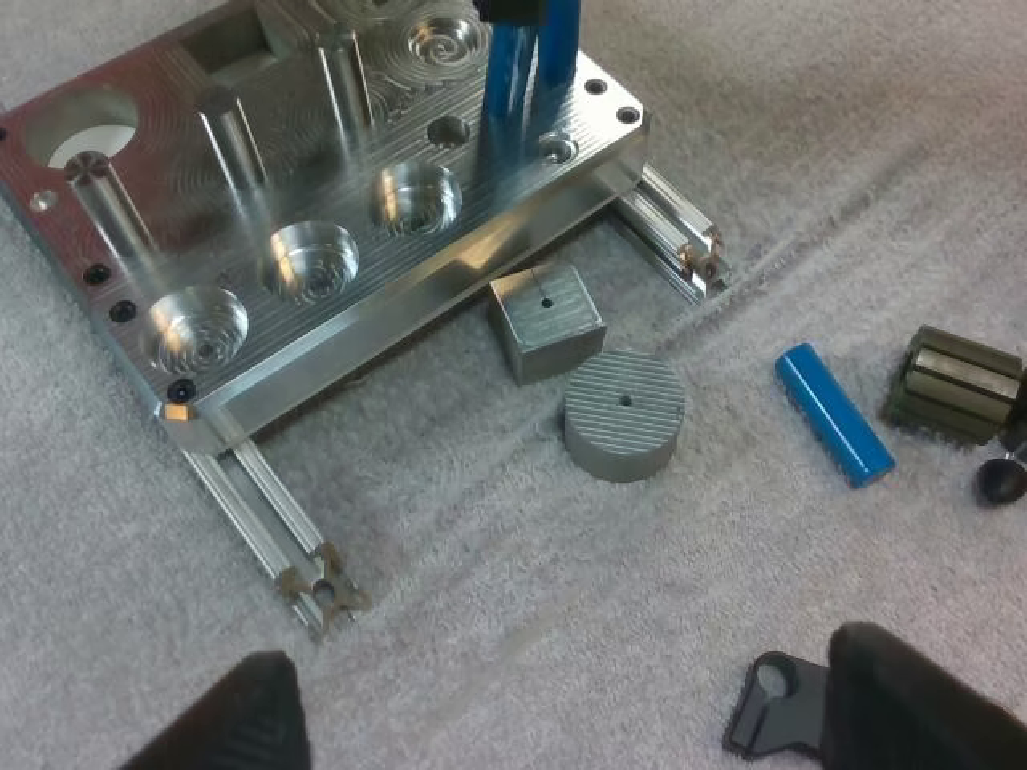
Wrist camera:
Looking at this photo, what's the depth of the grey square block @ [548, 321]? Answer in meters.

0.416 m.

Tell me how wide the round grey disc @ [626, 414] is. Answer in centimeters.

4.9 cm.

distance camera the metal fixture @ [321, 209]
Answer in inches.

16.1 in.

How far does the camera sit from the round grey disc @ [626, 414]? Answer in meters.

0.396 m.

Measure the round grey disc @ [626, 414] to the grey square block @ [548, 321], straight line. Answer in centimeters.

5.4 cm.

